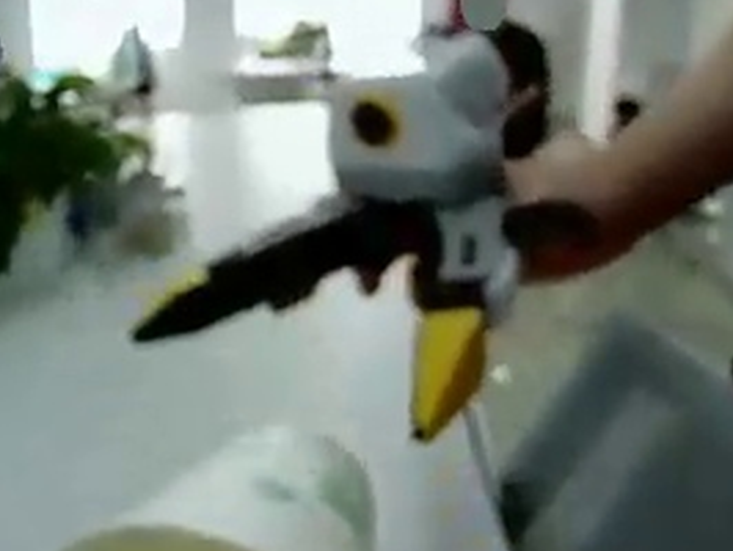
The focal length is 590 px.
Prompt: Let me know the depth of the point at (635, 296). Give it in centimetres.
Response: 246.0 cm

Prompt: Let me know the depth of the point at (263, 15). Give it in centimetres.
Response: 474.7 cm

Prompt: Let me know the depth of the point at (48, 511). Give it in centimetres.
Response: 37.6 cm

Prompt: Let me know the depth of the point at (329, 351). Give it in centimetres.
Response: 57.4 cm

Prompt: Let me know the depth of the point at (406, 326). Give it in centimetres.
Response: 61.6 cm

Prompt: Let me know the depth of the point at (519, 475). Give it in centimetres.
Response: 42.0 cm

